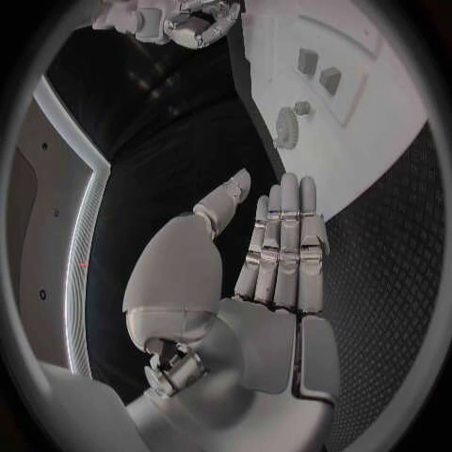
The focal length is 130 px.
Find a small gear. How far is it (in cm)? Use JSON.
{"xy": [286, 122], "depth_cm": 17.3}
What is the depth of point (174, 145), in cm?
111.5
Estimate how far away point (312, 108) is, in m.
0.115
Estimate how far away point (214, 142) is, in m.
0.990
